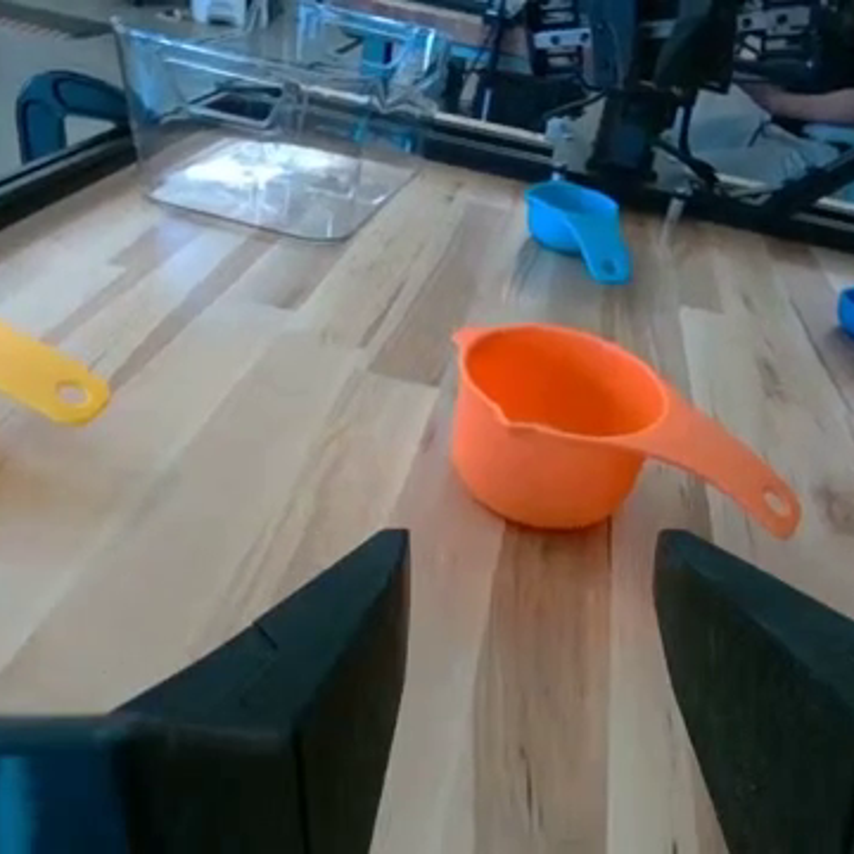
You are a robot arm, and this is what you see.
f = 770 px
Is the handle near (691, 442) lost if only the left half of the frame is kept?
Yes

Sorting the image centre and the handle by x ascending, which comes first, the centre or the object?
The centre

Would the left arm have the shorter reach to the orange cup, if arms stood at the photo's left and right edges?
No

